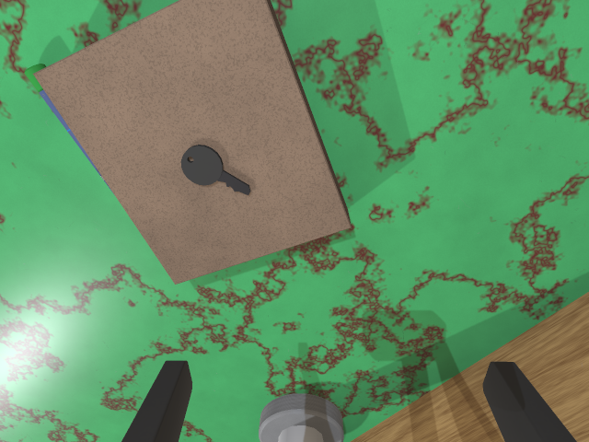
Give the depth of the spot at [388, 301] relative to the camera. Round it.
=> Close to 32 centimetres.
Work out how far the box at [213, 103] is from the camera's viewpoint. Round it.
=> It's roughly 22 centimetres from the lens.
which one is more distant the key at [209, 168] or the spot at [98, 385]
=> The spot at [98, 385] lies farther out.
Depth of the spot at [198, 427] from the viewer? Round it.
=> 42 centimetres.
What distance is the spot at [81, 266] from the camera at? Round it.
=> Approximately 32 centimetres.
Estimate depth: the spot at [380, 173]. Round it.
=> Its depth is about 27 centimetres.
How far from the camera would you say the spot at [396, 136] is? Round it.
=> Looks like 25 centimetres.
